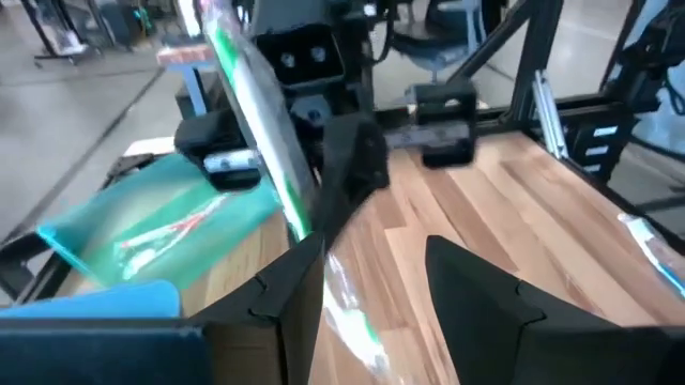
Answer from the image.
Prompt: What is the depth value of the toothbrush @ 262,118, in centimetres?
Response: 13.4 centimetres

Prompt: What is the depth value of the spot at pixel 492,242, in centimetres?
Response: 43.1 centimetres

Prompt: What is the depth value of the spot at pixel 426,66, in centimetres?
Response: 256.1 centimetres

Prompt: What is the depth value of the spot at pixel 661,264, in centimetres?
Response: 37.4 centimetres

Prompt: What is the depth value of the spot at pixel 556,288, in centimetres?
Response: 36.8 centimetres

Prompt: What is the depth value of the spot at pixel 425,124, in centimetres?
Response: 20.7 centimetres

